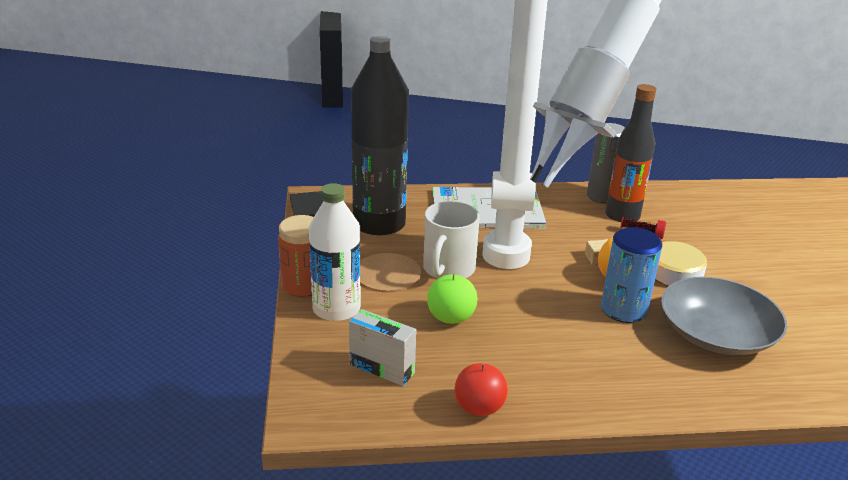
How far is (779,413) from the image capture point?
989mm

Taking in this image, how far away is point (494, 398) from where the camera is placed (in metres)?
0.938

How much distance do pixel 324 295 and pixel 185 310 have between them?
5.562 feet

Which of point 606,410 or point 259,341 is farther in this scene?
point 259,341

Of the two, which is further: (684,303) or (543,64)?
(543,64)

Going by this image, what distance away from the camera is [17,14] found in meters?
4.590

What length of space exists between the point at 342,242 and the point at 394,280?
6.59 inches

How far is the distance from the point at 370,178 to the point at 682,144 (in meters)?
2.978

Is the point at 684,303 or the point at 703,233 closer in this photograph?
the point at 684,303

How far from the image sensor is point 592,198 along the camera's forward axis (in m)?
1.428

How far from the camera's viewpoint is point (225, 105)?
4117 mm

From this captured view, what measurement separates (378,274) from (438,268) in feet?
0.331

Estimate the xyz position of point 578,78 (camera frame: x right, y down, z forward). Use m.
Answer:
(0.153, -0.160, 0.800)

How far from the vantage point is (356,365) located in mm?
1032

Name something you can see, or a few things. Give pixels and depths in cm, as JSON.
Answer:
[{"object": "can", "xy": [603, 165], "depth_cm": 138.7}, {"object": "coaster", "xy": [389, 272], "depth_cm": 121.4}]

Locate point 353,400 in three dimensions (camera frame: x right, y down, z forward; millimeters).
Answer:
(-86, 196, 984)

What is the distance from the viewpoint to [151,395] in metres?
2.312

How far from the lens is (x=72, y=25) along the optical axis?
4.551 m
